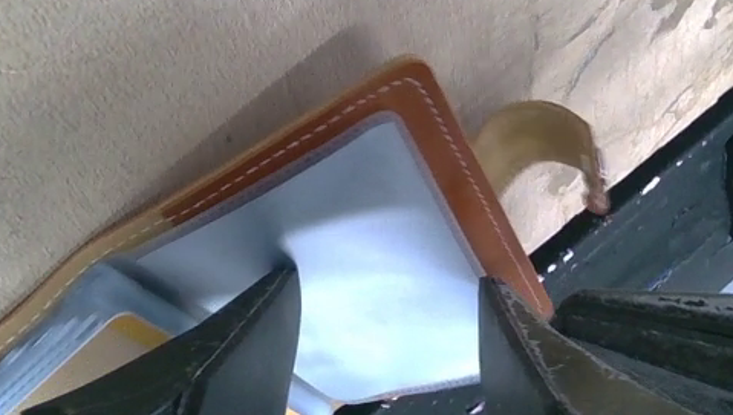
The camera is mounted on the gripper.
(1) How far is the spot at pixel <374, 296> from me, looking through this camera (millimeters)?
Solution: roughly 154 mm
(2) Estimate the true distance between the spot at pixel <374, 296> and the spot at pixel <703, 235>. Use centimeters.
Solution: roughly 20.1 cm
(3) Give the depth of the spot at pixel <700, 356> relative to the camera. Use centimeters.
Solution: roughly 11.5 cm
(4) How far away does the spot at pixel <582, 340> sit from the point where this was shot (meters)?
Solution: roughly 0.133 m
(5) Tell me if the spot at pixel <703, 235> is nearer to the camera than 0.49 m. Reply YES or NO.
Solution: YES
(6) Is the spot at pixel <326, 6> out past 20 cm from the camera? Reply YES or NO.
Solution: NO
